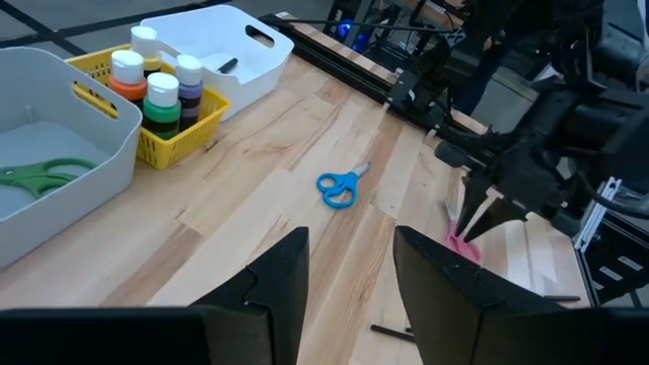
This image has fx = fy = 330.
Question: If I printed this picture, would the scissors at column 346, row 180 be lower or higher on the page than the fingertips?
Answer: In the picture, the scissors at column 346, row 180 appears higher than the fingertips.

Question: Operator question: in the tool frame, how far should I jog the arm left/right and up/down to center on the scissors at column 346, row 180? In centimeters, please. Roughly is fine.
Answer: It's 2 cm right and 10 cm down in the gripper's frame.

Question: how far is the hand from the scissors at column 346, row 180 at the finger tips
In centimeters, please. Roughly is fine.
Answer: Around 35 cm, I'd say.

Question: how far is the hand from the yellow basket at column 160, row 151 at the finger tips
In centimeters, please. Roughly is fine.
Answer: I estimate 29 cm.

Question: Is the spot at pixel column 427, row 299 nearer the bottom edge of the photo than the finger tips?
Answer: Yes.

